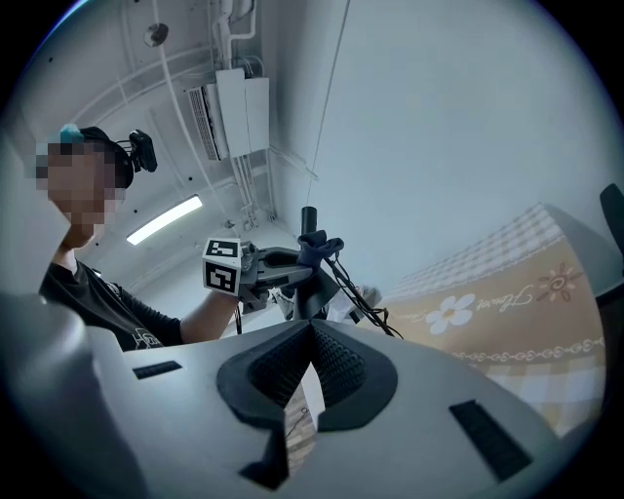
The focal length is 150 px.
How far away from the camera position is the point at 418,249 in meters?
0.907

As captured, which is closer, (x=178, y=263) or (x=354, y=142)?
(x=354, y=142)

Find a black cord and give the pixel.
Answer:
(354, 294)

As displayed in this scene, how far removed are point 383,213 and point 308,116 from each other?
46.54 inches

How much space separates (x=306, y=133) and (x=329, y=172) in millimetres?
513

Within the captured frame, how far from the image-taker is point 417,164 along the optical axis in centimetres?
65.7

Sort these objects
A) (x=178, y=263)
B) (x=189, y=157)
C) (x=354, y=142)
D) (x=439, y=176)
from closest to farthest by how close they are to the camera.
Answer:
(x=439, y=176) < (x=354, y=142) < (x=189, y=157) < (x=178, y=263)

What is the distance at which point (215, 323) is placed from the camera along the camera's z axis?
0.821ft

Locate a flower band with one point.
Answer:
(458, 311)

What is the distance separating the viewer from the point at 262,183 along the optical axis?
2.587 meters

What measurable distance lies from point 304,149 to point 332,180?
0.550 m

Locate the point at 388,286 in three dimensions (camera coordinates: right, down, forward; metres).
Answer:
(0.778, 0.389, 1.359)

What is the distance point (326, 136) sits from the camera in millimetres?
1138

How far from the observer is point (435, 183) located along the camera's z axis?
24.55 inches

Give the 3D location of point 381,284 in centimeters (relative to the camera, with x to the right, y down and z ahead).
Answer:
(74.2, 38.6, 144.1)

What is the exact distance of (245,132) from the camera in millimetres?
1354

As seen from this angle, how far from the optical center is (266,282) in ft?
0.837

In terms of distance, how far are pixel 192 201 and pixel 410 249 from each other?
8.110 feet

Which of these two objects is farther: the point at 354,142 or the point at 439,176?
the point at 354,142
